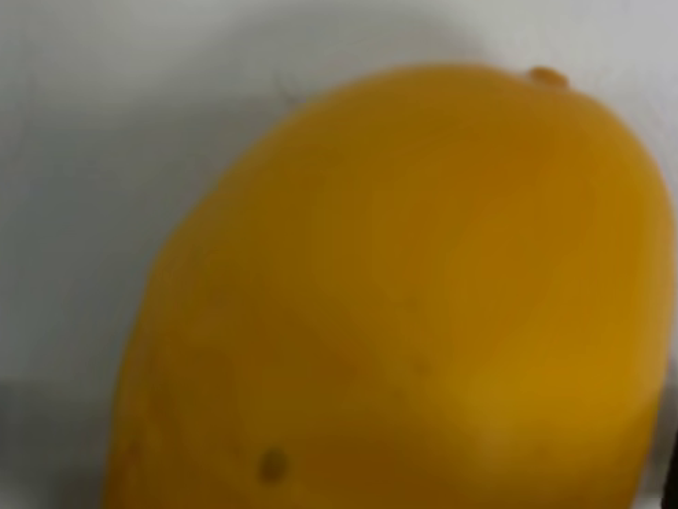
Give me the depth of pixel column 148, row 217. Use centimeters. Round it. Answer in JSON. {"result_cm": 12}
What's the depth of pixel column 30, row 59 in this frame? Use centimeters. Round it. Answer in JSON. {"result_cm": 12}
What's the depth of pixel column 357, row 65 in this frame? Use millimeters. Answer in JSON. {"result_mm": 121}
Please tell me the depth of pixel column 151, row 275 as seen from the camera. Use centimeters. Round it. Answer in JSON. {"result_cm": 12}
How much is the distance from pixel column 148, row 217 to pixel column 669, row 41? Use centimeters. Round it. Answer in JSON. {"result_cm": 8}
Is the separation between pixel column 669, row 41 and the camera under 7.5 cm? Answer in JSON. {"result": false}
